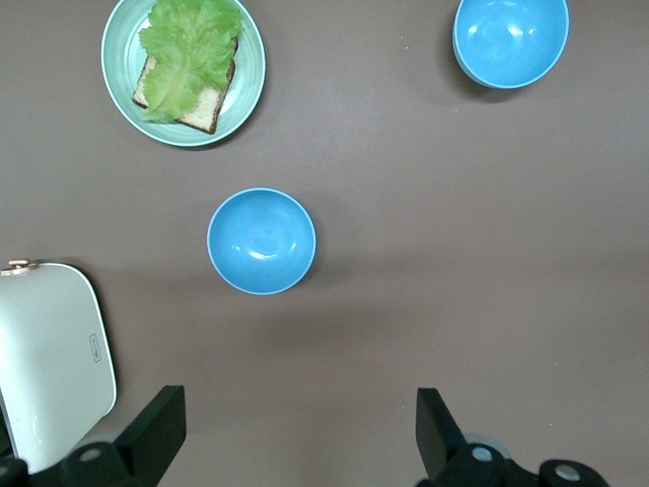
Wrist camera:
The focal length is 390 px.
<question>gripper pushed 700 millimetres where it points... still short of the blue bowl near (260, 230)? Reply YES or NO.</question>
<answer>NO.</answer>
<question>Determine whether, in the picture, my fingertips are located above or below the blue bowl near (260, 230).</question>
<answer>Below.</answer>
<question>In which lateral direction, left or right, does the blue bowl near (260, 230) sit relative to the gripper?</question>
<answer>Left.</answer>
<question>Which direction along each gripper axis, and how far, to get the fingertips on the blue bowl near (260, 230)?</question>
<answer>80 millimetres left, 53 millimetres up, 364 millimetres forward.</answer>
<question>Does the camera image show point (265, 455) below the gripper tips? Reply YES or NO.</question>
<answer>YES.</answer>
